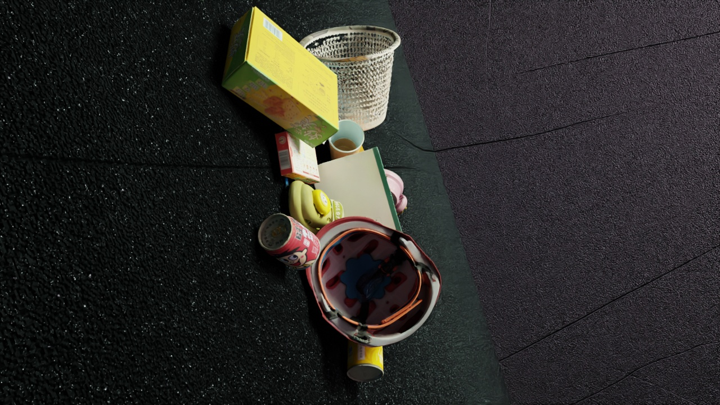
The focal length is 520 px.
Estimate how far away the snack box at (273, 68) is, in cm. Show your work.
Opposite edges: (229, 38), (337, 129)
Physical size: about 24.7 cm
Size in the image = sqrt((337 - 229)^2 + (129 - 38)^2) = 141 px
Distance = focal length * physical size / size in the image = 520 * 24.7 / 141 = 91.1 cm
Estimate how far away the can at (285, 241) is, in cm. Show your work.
Opposite edges: (261, 223), (316, 259)
Physical size: about 10.3 cm
Size in the image = sqrt((316 - 261)^2 + (259 - 223)^2) = 66 px
Distance = focal length * physical size / size in the image = 520 * 10.3 / 66 = 81.2 cm
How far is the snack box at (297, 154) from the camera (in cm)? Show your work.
Opposite edges: (288, 132), (288, 177)
Physical size: about 8.6 cm
Size in the image = 177 - 132 = 45 px
Distance = focal length * physical size / size in the image = 520 * 8.6 / 45 = 99.4 cm
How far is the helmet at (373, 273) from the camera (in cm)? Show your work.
Opposite edges: (307, 281), (441, 281)
Physical size: about 24.6 cm
Size in the image = 441 - 307 = 134 px
Distance = focal length * physical size / size in the image = 520 * 24.6 / 134 = 95.5 cm
